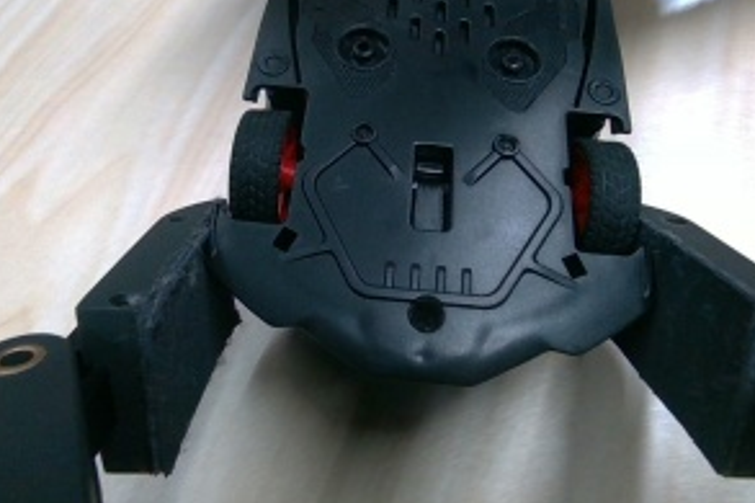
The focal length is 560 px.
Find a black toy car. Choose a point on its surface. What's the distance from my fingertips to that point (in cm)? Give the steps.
Where the fingertips would meet: pixel (416, 236), depth ≈ 11.4 cm
Black toy car: pixel (426, 238), depth ≈ 7.7 cm
Ahead = object depth − fingertip depth = 7.7 − 11.4 = -3.7 cm
Right of the fingertips ≈ -0.2 cm
Down from the fingertips ≈ -0.2 cm
Total distance = √(ahead² + right² + down²) = √((-3.7)² + (-0.2)² + (-0.2)²) = 3.7 cm
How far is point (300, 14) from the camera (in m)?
0.09
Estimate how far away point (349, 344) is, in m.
0.07
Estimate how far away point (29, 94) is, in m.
0.15
